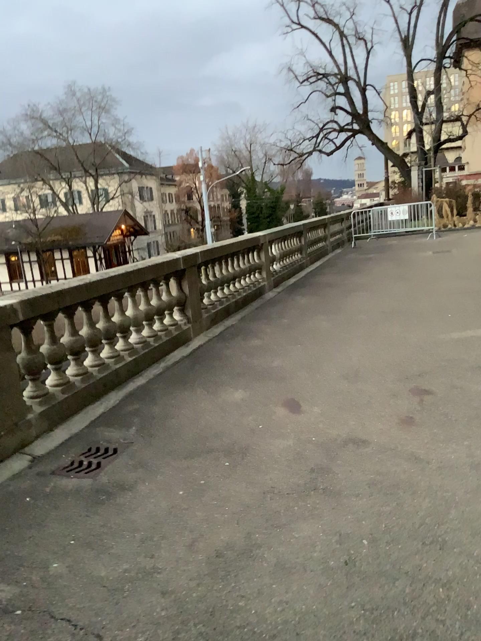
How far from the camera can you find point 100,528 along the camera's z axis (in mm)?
2730

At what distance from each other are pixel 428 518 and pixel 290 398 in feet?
5.90

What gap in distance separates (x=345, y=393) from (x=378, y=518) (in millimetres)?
1721

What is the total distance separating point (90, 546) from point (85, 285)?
2672 mm

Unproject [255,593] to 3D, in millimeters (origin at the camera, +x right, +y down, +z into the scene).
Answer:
(63, 1090, 2062)

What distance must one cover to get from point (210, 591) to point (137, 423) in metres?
2.14

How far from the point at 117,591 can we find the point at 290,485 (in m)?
1.06

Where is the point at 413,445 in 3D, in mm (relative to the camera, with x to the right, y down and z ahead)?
(1035, 787, 3152)

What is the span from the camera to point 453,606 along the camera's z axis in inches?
75.0

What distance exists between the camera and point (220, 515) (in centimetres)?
267

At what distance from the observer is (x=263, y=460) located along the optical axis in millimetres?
3230

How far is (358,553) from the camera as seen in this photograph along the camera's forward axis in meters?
2.25

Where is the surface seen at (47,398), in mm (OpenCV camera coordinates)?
(-1533, 677, 4234)

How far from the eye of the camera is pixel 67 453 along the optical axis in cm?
377

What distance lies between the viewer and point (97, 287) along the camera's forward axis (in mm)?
4895

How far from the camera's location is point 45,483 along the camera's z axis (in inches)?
132

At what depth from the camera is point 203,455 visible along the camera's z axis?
11.2 ft

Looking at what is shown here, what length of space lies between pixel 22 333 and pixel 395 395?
282cm

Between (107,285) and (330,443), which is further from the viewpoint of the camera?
(107,285)
